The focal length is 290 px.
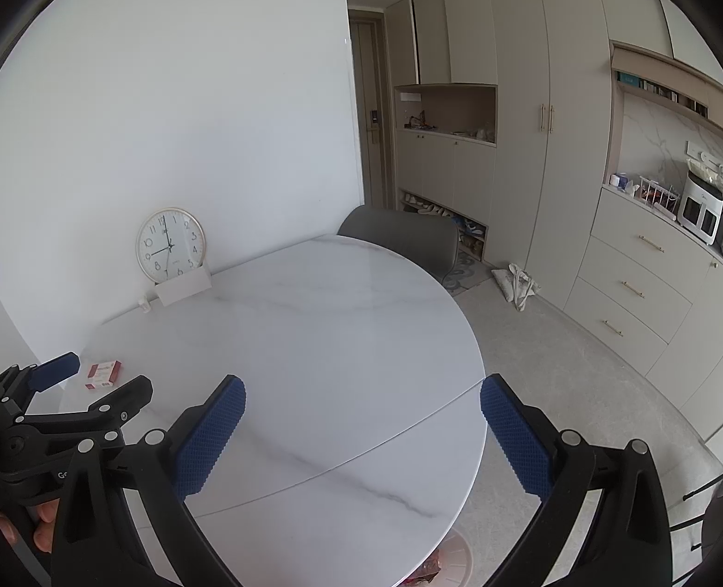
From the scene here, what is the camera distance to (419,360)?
0.576 m

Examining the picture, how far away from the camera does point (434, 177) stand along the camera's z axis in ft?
7.549

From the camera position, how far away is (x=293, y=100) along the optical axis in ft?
2.442

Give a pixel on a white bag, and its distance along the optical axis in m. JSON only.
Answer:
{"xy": [515, 280], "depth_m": 1.791}

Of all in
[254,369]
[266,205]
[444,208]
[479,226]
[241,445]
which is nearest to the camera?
[241,445]

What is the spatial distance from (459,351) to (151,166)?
38.44 inches

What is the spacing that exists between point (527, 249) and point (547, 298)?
373 millimetres

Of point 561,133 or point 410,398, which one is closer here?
point 410,398

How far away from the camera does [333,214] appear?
1069 millimetres

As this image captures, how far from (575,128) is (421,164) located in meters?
1.504

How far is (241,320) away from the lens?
0.714 m

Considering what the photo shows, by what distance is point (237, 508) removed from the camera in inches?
13.28

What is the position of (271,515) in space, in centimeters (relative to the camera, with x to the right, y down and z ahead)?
(-14.4, 35.2, 33.4)

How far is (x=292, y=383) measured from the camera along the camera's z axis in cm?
54.9

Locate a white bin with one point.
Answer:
(449, 565)

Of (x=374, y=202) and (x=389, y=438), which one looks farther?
(x=374, y=202)

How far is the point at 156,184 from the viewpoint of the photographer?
654 mm

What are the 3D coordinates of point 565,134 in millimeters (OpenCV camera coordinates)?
(1141, -899, 1110)

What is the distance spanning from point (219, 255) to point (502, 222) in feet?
5.962
